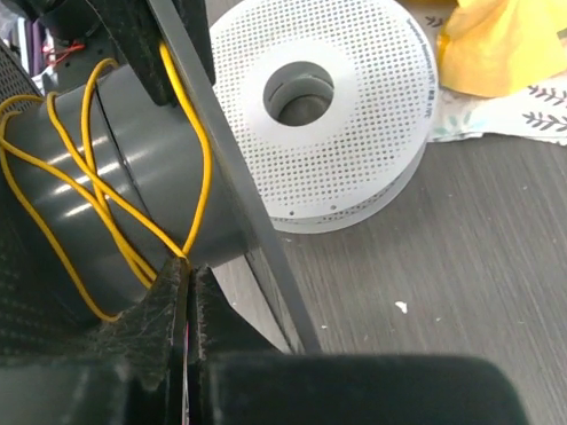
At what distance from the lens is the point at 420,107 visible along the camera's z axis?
374mm

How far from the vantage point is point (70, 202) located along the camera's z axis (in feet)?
0.449

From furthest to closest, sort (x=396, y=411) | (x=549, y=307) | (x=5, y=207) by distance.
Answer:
(x=549, y=307), (x=5, y=207), (x=396, y=411)

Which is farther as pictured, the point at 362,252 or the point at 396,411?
the point at 362,252

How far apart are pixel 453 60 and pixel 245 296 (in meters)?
0.256

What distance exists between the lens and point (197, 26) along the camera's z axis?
4.39 inches

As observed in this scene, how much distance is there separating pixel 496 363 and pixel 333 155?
196 mm

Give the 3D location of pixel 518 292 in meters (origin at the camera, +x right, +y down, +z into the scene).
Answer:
(0.173, 0.060, 0.403)

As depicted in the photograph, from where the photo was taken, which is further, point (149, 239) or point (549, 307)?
point (549, 307)

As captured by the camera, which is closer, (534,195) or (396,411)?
(396,411)

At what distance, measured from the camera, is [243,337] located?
8.8 cm

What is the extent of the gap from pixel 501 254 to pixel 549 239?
0.114ft

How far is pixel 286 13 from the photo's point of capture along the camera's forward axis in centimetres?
40.8

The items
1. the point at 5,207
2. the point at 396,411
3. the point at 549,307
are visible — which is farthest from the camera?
the point at 549,307

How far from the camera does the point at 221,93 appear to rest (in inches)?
15.91

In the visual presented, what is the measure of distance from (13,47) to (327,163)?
404 millimetres

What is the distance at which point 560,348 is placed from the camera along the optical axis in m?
0.391

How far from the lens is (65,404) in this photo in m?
0.031

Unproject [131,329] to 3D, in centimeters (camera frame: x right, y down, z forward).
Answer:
(-2.8, 2.2, 8.9)

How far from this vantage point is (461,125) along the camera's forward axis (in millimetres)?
425

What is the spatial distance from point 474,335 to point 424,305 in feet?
0.132

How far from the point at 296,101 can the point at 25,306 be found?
0.350m

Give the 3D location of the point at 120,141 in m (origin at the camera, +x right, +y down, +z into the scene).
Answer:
(-0.047, -0.021, 0.139)
